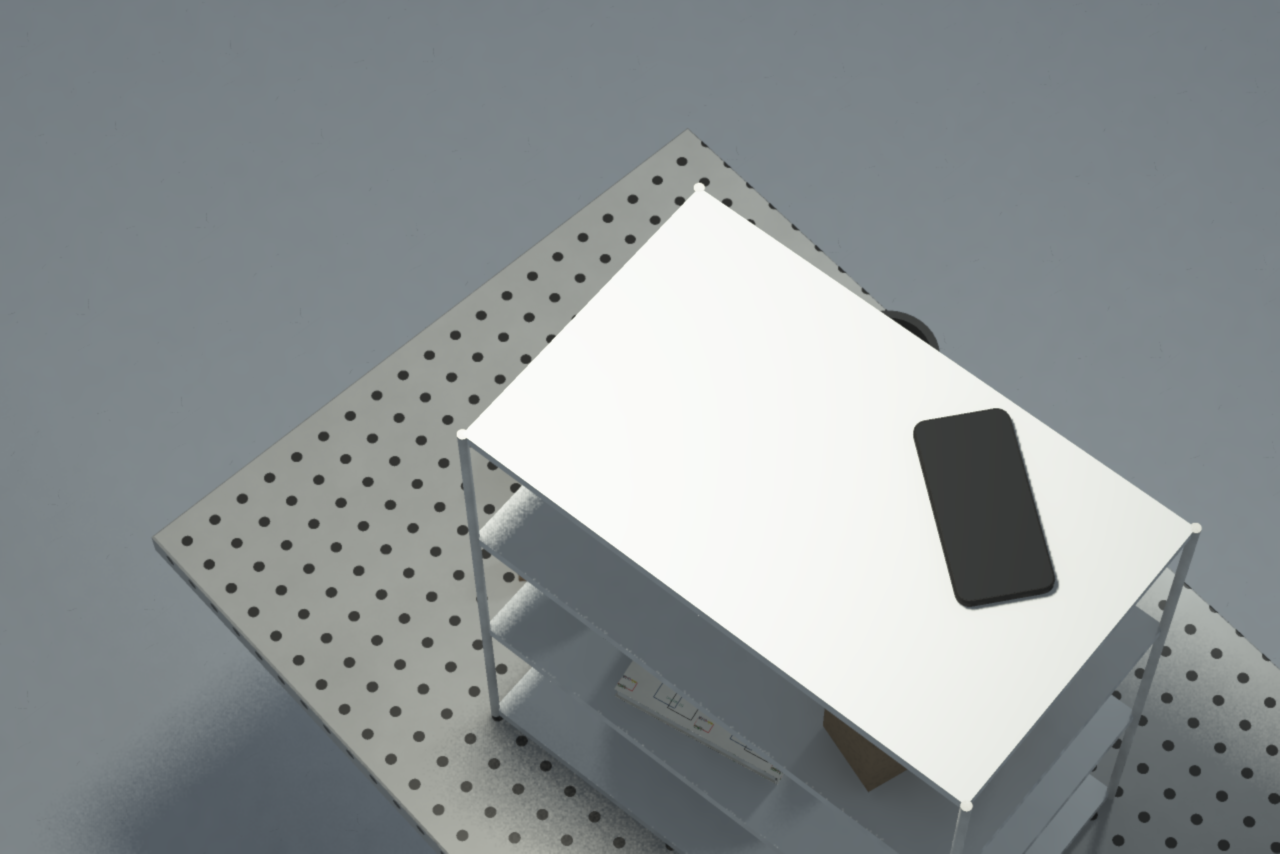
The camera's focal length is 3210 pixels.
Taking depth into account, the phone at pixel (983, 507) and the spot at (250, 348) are six feet apart.
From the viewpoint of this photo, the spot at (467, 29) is fourteen feet away.
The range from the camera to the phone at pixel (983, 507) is eight feet.
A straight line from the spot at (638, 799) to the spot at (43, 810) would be four feet long.
